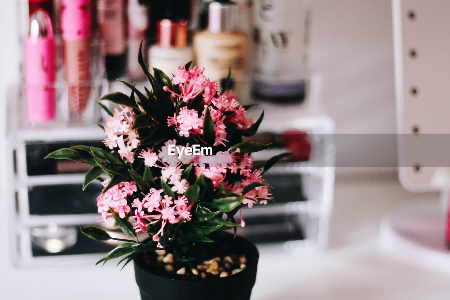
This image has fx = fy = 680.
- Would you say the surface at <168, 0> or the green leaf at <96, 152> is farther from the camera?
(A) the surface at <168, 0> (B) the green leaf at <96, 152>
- A
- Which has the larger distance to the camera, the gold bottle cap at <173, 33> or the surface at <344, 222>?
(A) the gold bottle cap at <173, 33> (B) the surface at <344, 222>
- B
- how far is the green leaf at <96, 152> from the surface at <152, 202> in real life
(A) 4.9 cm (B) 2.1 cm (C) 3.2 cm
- A
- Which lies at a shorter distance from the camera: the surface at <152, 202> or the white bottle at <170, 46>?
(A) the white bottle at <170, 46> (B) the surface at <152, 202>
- B
